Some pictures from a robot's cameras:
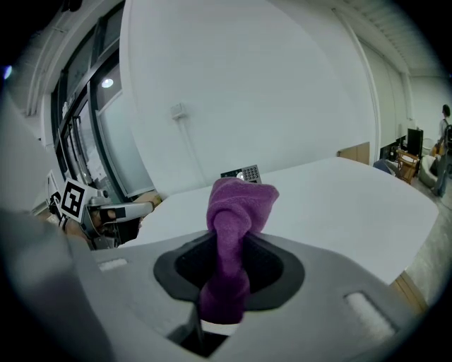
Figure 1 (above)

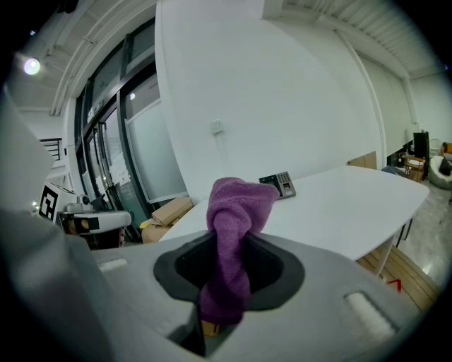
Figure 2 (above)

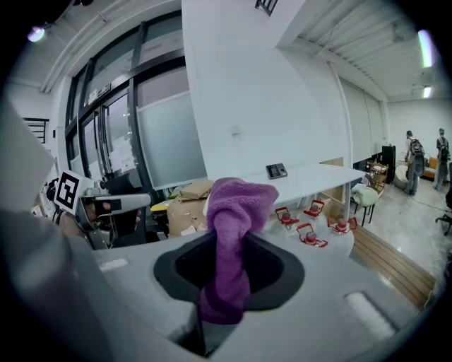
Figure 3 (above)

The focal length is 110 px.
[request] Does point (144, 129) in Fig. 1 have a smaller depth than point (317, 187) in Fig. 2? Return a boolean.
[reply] False
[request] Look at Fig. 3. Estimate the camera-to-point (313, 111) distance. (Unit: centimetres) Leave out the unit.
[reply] 101.6
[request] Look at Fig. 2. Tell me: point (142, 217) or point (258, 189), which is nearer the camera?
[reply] point (258, 189)
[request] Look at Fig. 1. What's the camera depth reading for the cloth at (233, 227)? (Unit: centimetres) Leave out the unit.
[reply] 9.5
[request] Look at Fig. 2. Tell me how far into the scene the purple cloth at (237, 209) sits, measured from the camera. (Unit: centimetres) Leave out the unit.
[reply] 9.9
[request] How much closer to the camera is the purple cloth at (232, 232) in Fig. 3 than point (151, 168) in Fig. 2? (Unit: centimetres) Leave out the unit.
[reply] 114.8
